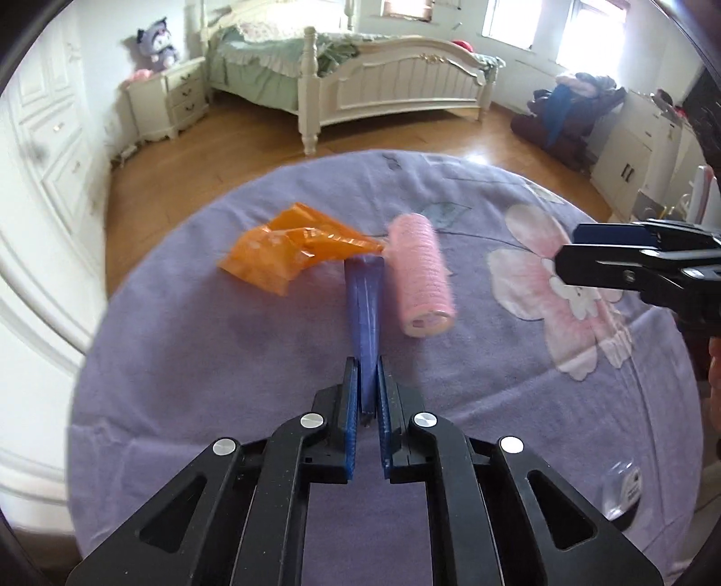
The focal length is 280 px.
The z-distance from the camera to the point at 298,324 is 14 cm.
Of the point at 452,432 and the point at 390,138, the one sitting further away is the point at 390,138.
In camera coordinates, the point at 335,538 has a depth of 8 cm.
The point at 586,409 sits 12 cm from the camera.
